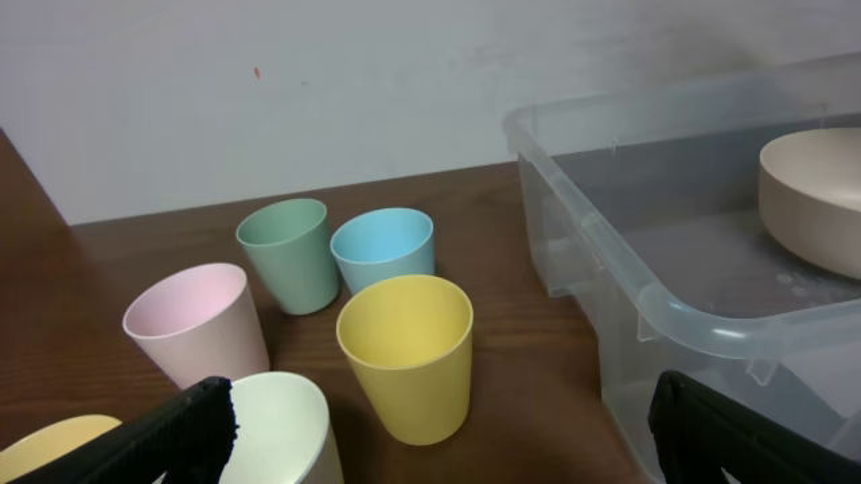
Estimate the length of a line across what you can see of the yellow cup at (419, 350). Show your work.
Actual span ≈ 10.0 cm
Edges: (383, 281), (459, 426)
Span in pixels = √((459 - 383)² + (426 - 281)²) = 164 px
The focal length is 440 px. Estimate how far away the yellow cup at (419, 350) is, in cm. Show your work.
Depth = focal length · actual span / span in pixels = 440 · 10.0 / 164 = 26.8 cm
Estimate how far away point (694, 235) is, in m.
0.40
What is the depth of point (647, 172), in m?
0.39
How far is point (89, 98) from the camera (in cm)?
54.1
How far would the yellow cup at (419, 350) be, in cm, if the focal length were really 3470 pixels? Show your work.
Depth = focal length · actual span / span in pixels = 3470 · 10.0 / 164 = 211.6 cm
